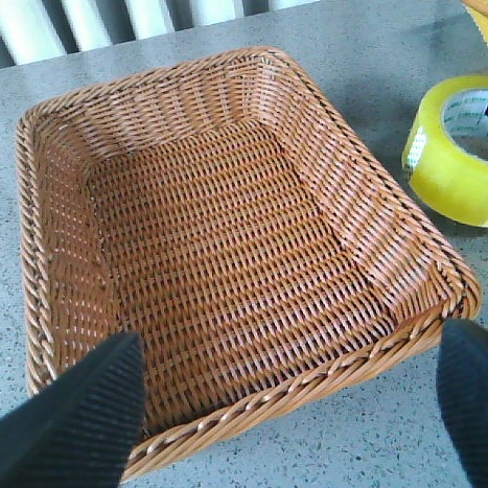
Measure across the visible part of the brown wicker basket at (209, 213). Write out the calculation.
Physical size ≈ 24.0 cm
Edges: (26, 317), (380, 165)
Size in pixels = √((380 - 26)² + (317 - 165)²) = 385 px
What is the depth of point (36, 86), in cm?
58.6
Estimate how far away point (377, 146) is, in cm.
48.3
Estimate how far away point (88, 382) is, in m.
0.087
